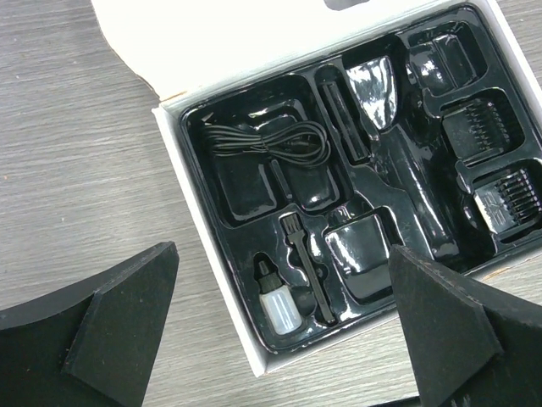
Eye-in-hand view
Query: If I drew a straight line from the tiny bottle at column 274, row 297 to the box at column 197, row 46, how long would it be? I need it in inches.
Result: 7.4
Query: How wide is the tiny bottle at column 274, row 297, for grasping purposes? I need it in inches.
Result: 0.8
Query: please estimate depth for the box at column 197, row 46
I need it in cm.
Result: 26.1
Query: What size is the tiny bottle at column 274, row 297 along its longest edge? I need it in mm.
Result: 53
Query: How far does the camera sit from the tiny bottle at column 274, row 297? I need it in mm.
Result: 259
